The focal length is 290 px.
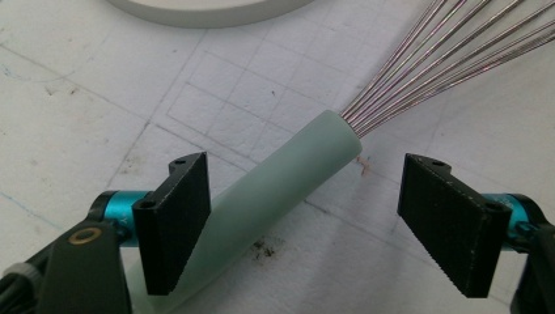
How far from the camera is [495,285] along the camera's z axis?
0.105 m

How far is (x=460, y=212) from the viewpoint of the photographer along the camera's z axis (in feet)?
0.214

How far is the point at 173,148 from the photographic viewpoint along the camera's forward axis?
0.136m

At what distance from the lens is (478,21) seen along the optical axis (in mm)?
140

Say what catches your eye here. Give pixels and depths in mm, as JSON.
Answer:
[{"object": "pale green handle", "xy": [275, 196], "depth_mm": 98}]

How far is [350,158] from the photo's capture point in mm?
100

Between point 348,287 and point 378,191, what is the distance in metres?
0.042

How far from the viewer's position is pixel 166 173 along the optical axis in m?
0.133

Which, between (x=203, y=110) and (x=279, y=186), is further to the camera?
(x=203, y=110)

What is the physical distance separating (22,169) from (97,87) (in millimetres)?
54

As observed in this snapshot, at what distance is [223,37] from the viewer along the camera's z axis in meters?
0.149

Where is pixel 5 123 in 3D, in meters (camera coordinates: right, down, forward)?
(-0.141, -0.017, 0.146)

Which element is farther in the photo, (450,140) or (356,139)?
(450,140)

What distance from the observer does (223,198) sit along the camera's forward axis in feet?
0.337

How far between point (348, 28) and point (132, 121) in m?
0.119

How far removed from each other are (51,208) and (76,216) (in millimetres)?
14

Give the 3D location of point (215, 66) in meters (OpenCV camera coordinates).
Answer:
(-0.032, -0.047, 0.145)

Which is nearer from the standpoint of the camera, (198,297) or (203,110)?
(198,297)
